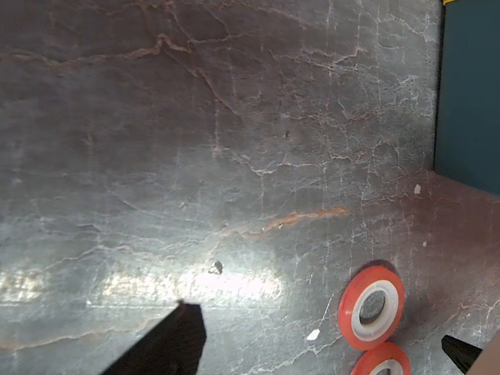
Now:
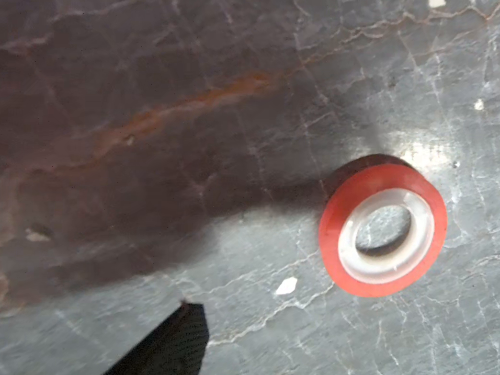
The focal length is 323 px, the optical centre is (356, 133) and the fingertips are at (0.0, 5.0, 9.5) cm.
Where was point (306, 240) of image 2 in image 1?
[333, 304]
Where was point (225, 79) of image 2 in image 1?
[330, 206]
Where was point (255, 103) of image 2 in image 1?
[337, 220]
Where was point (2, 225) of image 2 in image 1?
[203, 258]
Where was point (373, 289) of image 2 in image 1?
[360, 344]
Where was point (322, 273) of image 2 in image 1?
[333, 330]
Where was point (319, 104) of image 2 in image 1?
[361, 227]
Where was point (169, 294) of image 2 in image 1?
[255, 325]
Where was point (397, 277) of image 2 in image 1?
[373, 339]
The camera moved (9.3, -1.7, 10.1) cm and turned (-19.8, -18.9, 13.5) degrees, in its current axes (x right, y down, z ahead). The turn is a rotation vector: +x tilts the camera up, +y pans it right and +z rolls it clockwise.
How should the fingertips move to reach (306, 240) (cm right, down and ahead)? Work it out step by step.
Same point in image 1: (333, 304)
Lens distortion: small
Without the rotation = (333, 304) rotated by (19.8, 18.9, -13.5) degrees = (464, 172)
Shift in x = 464 - 306 = 158 px
Pixels from centre = 464 - 356 = 108 px
Depth = (focal length * move right - pixels from centre * move ahead) / shift = (323 * 9.3 - 108 * 10.1) / 158 = (3003.9 - 1090.8) / 158 = 1913.1 / 158 = 12.1 cm
Right of the camera: about -1.9 cm
Down from the camera: about 3.7 cm
From the fingertips = (right, down, depth) - fingertips = (-1.9, 3.7, 12.1) - (0.0, 5.0, 9.5) = (-1.9, -1.3, 2.6) cm
Between the fingers? no
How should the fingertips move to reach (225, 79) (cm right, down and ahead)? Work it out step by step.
Same point in image 1: (330, 206)
Lens distortion: small
Without the rotation = (330, 206) rotated by (19.8, 18.9, -13.5) degrees = (443, 85)
Shift in x = 443 - 225 = 218 px
Pixels from centre = 443 - 356 = 87 px
Depth = (focal length * move right - pixels from centre * move ahead) / shift = (323 * 9.3 - 87 * 10.1) / 218 = (3003.9 - 878.7) / 218 = 2125.2 / 218 = 9.7 cm
Right of the camera = (x - centre x) * depth / focal length = (225 - 356) * 9.7 / 323 = -3.9 cm
Down from the camera = (y - centre y) * depth / focal length = (79 - 133) * 9.7 / 323 = -1.6 cm
From the fingertips = (right, down, depth) - fingertips = (-3.9, -1.6, 9.7) - (0.0, 5.0, 9.5) = (-3.9, -6.6, 0.2) cm
Between the fingers? no
